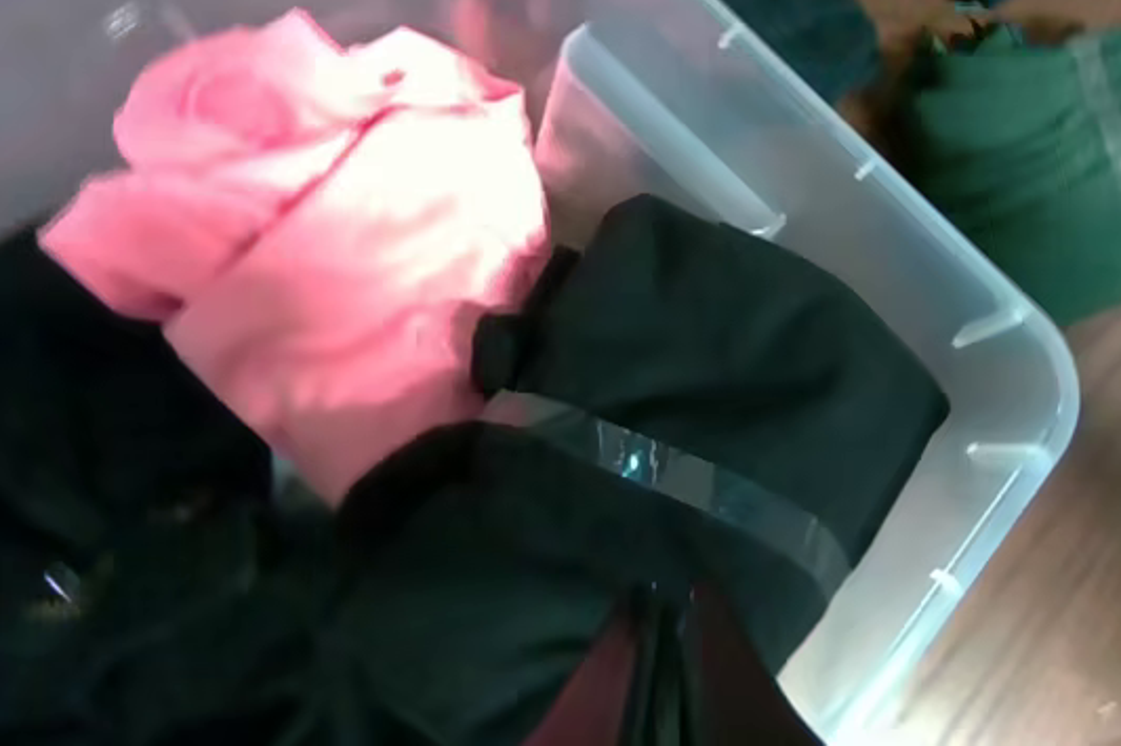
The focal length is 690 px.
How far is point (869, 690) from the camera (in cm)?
15.5
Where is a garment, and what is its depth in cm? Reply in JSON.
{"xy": [312, 228], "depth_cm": 20.7}
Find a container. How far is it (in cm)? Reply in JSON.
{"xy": [678, 116], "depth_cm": 20.4}
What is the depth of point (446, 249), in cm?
22.3
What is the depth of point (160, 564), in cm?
19.4
